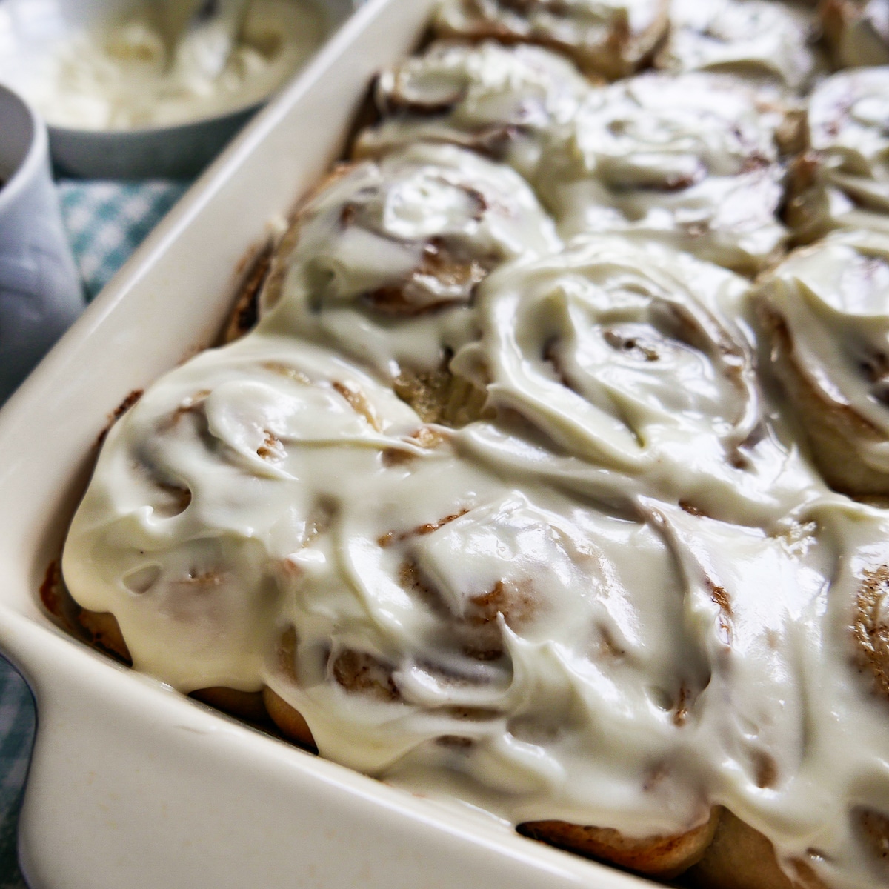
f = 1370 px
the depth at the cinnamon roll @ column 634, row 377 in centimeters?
about 28.7 centimeters
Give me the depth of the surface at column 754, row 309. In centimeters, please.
about 30.3 centimeters
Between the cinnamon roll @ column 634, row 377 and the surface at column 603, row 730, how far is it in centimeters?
about 7.8 centimeters
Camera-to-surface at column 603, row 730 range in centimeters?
about 24.5 centimeters
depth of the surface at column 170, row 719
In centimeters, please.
about 24.0 centimeters
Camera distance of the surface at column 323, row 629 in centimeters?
about 25.5 centimeters
